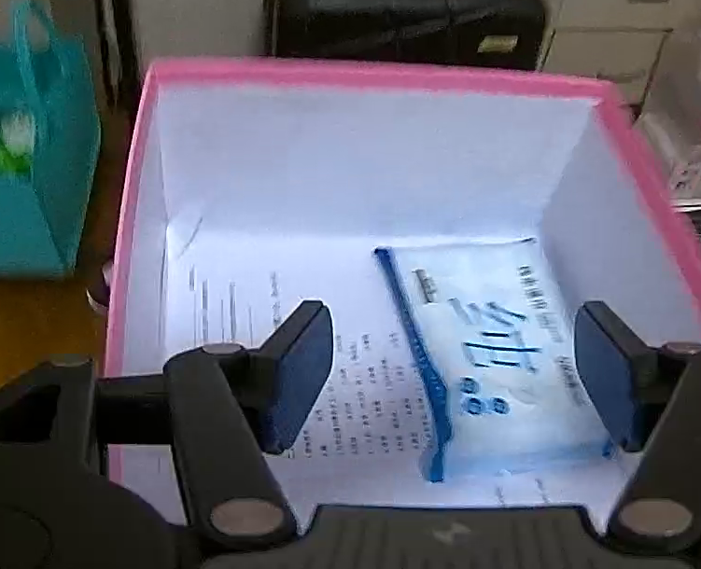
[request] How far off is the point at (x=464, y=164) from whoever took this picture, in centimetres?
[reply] approximately 31.7 cm
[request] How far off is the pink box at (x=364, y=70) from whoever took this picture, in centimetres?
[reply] approximately 27.4 cm
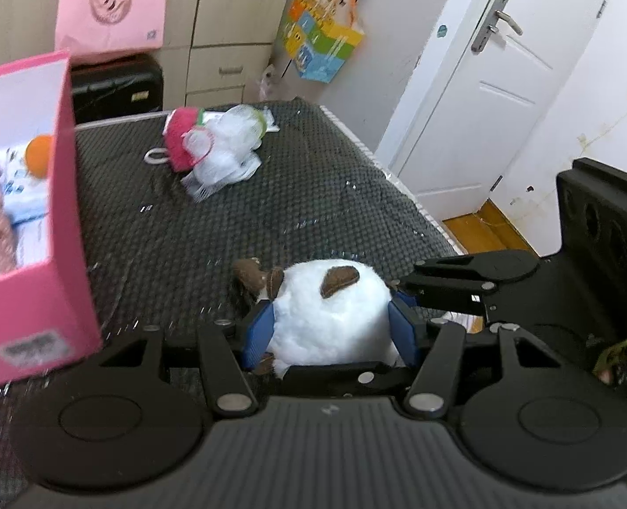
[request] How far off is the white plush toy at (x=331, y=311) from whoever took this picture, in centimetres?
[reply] approximately 15.5 cm
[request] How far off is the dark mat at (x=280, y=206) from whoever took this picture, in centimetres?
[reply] approximately 32.1 cm
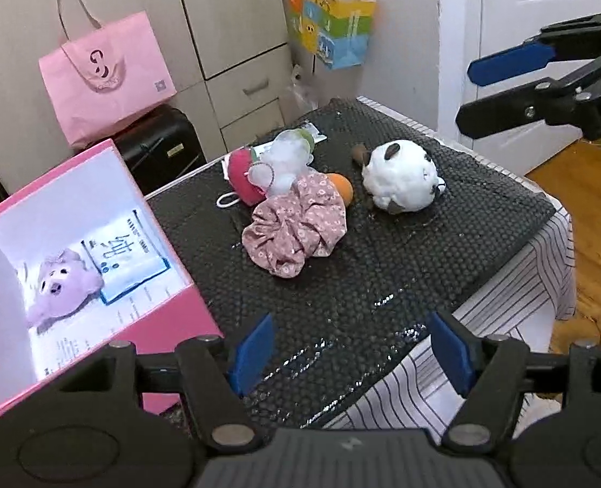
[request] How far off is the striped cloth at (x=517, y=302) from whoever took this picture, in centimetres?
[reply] approximately 35.9 cm
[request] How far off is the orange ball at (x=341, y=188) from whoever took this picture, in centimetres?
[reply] approximately 41.7 cm
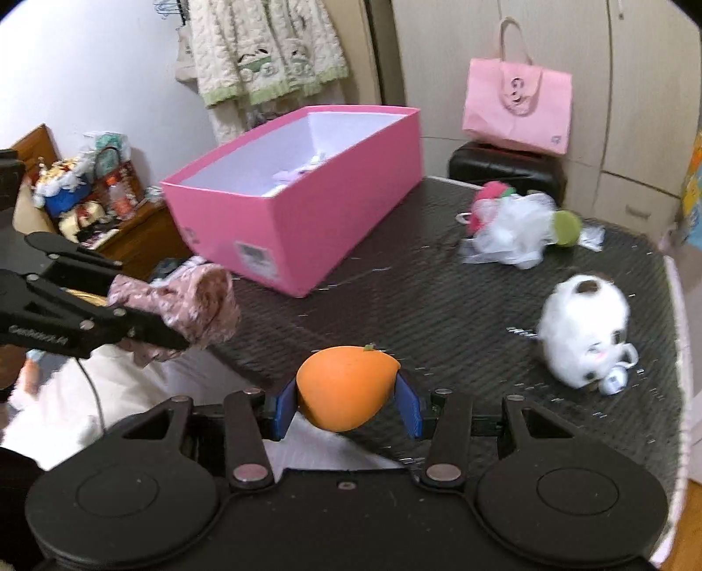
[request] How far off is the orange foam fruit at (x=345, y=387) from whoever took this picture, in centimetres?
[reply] approximately 12.1 cm
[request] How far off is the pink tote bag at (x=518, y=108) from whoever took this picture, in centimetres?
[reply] approximately 69.8 cm
